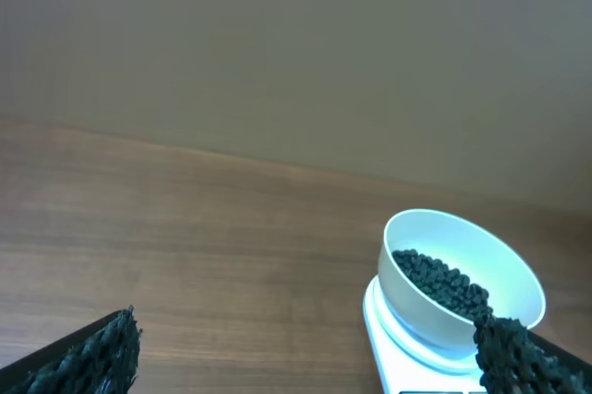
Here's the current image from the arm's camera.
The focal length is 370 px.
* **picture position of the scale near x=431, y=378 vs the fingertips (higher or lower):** lower
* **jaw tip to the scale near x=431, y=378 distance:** 29.3 cm
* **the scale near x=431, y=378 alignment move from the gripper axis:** right 10.5 cm and down 22.2 cm
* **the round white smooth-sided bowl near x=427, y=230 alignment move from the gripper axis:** right 13.1 cm and down 15.0 cm
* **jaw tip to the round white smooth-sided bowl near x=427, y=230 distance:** 36.8 cm
